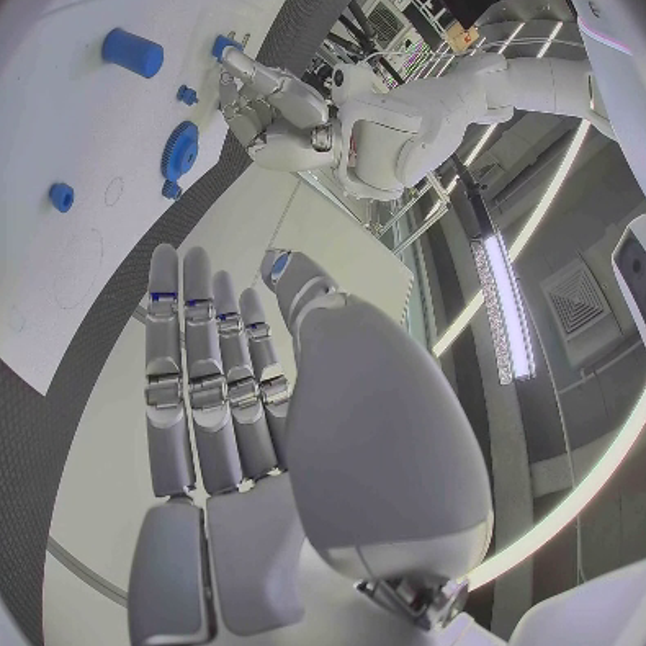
**Question:** The point at (x=165, y=157) — depth? Roughly is fine.
**Answer:** 186 millimetres

**Question:** How long would a straight line from the point at (x=138, y=226) to the point at (x=165, y=157) be? Roughly is fine.
**Answer:** 75 millimetres

**Question:** Is the point at (x=239, y=242) out past 600 millimetres from the camera?
**Answer:** yep

**Question:** What's the distance to the point at (x=311, y=210) from the camera position? Roughly is fine.
**Answer:** 1398 millimetres

